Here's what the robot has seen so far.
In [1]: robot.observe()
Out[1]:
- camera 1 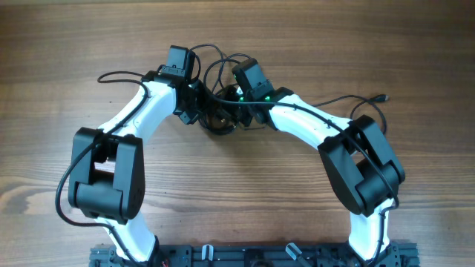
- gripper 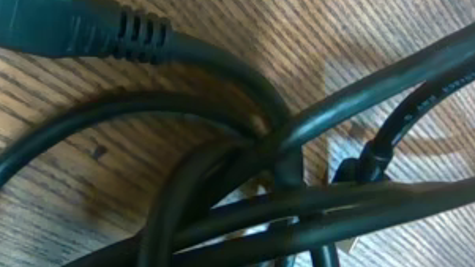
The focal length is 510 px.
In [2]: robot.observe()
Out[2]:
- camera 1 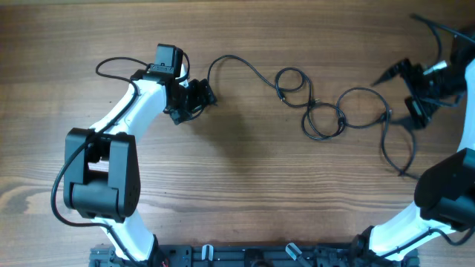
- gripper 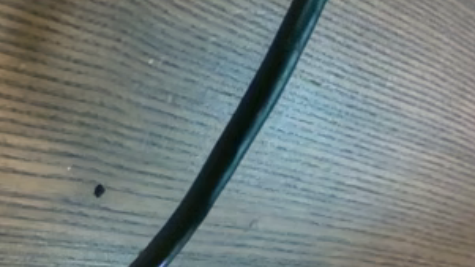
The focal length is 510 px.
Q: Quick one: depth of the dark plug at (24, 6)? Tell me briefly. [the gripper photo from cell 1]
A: Somewhere near 8.6cm.
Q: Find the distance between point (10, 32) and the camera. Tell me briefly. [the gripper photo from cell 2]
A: Approximately 10.2cm.
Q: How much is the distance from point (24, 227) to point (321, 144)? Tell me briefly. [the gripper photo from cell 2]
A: Best guess: 9.4cm.
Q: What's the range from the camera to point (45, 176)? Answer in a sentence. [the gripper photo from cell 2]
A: Its depth is about 11.8cm.
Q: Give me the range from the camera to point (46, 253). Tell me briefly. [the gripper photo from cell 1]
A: 12.3cm.
